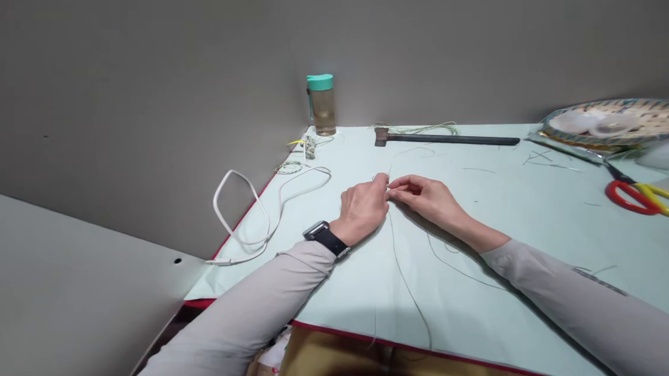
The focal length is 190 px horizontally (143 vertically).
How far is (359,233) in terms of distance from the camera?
243mm

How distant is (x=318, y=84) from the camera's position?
0.45m

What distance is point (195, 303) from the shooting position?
0.23 metres

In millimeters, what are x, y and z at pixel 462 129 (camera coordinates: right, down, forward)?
(349, -210, 536)

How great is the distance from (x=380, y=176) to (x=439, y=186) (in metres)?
0.08

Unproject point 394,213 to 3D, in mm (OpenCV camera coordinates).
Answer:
(103, 58, 321)

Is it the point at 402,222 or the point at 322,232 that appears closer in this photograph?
the point at 322,232

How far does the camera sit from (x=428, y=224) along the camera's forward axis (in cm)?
30.0

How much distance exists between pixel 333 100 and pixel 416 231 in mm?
457

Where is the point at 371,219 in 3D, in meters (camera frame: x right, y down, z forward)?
(0.050, 0.057, 0.253)

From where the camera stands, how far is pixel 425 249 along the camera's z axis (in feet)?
0.88

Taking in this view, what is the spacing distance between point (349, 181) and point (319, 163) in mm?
105

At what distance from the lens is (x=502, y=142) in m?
0.46

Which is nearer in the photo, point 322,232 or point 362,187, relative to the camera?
point 322,232

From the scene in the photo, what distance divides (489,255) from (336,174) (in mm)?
302

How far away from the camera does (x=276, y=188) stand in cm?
38.5

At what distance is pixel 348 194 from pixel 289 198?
134 millimetres

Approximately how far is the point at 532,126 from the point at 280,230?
2.310 ft

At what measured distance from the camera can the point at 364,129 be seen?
22.42 inches

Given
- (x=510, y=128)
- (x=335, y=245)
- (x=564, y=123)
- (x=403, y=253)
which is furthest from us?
(x=510, y=128)

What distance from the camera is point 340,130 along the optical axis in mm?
579

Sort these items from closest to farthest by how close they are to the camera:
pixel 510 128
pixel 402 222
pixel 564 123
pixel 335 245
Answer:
pixel 335 245 < pixel 402 222 < pixel 564 123 < pixel 510 128
